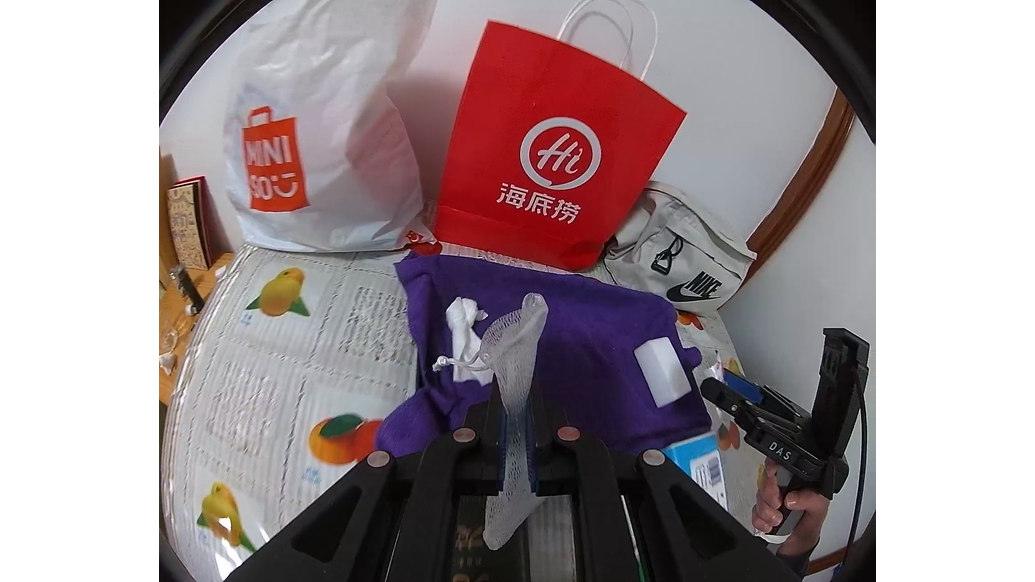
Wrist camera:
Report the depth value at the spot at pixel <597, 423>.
~0.252 m
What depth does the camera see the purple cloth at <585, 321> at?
~0.331 m
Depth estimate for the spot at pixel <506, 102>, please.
~0.205 m
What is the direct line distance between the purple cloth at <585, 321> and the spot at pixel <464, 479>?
~0.289 m
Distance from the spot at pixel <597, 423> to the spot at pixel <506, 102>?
~0.326 m
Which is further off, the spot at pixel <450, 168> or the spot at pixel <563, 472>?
the spot at pixel <450, 168>
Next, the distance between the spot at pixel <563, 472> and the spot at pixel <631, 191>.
~0.312 m
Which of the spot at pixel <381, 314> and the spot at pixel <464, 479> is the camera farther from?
the spot at pixel <381, 314>
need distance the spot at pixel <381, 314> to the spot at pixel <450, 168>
~0.169 m
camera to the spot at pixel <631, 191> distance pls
~0.282 m
